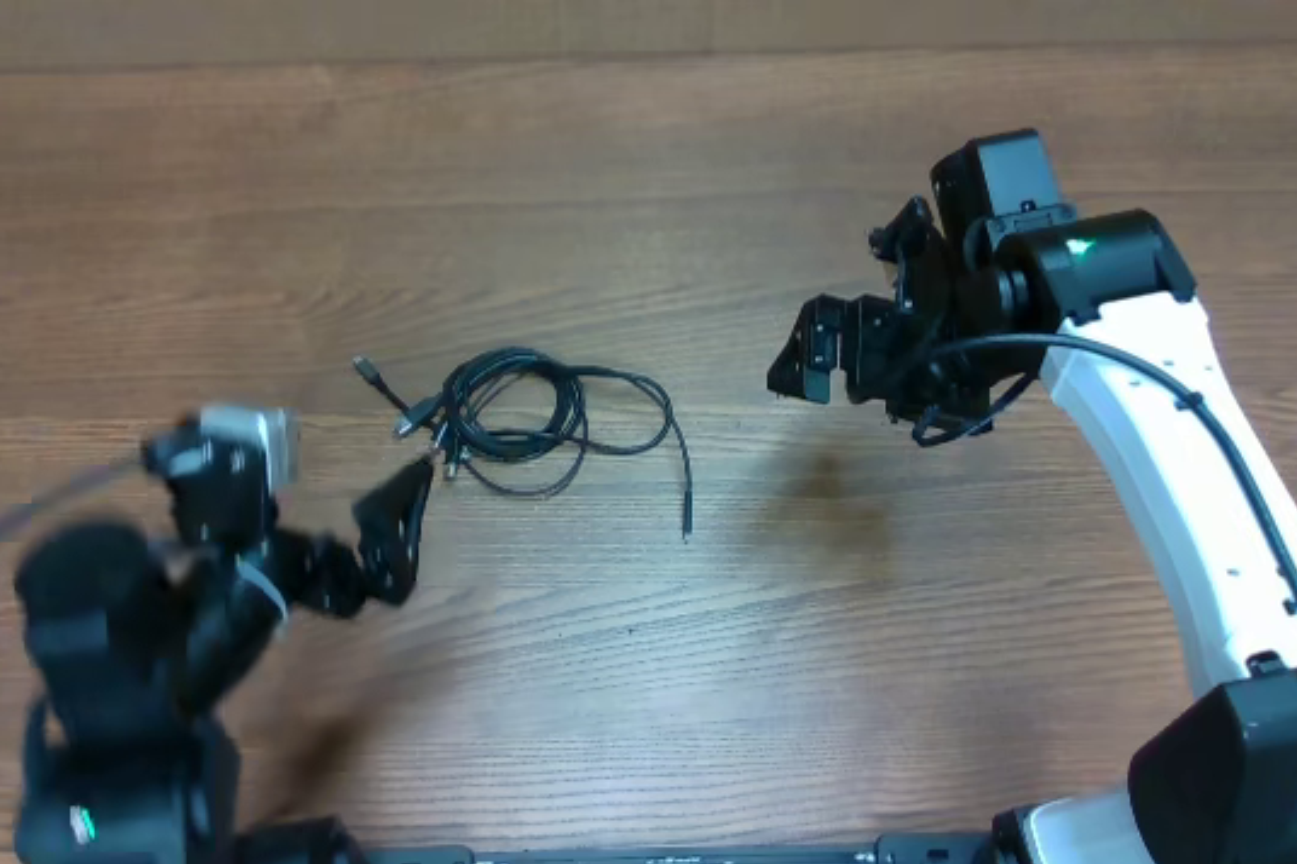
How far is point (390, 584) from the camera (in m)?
0.60
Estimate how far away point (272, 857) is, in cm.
68.5
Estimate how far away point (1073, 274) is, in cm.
51.8
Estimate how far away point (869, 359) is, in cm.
67.8
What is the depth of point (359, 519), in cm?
57.8
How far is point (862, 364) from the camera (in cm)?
67.5
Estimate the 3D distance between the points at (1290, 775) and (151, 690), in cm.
46.5
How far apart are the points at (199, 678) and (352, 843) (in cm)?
23.3
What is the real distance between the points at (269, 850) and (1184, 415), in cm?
57.4
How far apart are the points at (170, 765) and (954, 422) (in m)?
0.50
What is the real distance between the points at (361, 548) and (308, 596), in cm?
4.7
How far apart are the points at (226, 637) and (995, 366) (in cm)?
43.8
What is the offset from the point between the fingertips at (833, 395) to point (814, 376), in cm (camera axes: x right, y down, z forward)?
-3.1, -0.9, -9.3
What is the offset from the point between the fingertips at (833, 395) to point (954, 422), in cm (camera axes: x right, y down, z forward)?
6.3, 2.0, -7.4
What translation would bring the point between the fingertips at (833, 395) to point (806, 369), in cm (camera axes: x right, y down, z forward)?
-3.5, -1.3, -9.4
